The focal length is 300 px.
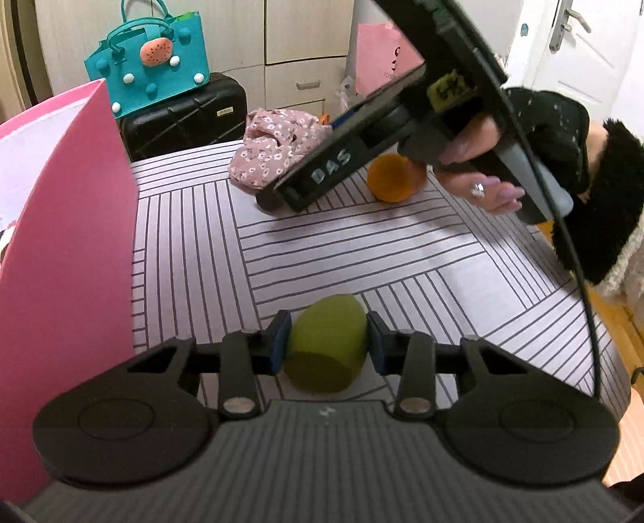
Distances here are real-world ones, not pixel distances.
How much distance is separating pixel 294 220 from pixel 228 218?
5.1 cm

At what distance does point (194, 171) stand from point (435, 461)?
0.911 feet

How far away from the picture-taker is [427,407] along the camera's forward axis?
0.058m

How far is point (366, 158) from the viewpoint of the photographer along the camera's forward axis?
0.149 meters

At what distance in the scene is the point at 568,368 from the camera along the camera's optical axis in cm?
15.9

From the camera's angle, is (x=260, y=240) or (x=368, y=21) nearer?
(x=260, y=240)

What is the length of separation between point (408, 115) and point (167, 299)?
17.7cm

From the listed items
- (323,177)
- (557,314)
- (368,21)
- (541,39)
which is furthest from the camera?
(368,21)

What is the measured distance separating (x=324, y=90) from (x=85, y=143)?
3.697 ft

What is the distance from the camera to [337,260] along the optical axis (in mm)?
207

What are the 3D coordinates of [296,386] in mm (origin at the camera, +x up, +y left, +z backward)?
(-74, 16, -149)

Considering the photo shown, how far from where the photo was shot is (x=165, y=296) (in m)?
0.175

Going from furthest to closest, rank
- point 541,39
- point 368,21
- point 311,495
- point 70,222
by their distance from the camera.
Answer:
1. point 368,21
2. point 541,39
3. point 70,222
4. point 311,495

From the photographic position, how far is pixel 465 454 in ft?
0.135

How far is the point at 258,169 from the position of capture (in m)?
0.223

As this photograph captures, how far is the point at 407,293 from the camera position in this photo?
0.194 m

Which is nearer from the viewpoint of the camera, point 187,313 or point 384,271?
point 187,313

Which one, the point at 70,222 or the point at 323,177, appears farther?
the point at 323,177

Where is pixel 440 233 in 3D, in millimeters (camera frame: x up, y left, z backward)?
(12, -94, -233)

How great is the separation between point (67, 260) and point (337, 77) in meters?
1.195

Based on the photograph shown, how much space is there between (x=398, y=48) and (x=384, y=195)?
72.2 centimetres

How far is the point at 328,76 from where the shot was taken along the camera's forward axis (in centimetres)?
104.2

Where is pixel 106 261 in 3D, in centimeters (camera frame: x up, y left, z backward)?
(-0.7, 12.5, -13.9)
